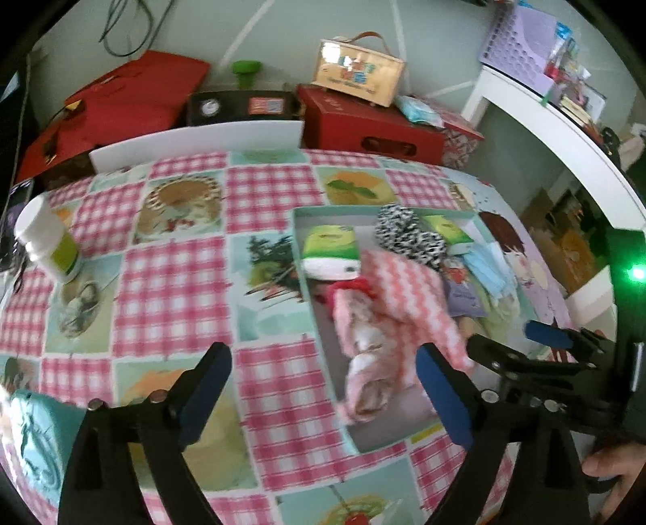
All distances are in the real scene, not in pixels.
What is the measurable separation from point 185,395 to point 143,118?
1.426ft

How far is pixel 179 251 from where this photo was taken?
22.9cm

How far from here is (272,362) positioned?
7.54 inches

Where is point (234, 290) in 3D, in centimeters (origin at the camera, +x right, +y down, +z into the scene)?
(-8.0, 1.2, 21.9)

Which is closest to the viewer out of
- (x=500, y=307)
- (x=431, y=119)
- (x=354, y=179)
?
(x=500, y=307)

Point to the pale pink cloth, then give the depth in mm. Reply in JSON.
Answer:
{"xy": [370, 343], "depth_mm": 166}

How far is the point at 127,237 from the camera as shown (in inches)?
8.78

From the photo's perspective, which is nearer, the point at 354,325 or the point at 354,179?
the point at 354,325

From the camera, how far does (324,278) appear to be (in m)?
0.211

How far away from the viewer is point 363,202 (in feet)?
1.059

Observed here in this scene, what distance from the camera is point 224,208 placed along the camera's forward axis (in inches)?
10.62

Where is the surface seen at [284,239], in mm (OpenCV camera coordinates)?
(-40, -41, 262)

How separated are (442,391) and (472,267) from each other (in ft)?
0.812

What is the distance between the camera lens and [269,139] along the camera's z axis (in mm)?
371

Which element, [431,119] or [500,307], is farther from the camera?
[431,119]

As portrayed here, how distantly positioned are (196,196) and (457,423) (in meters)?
0.330

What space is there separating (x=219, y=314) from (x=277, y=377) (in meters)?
0.075

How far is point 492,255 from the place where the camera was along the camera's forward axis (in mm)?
282
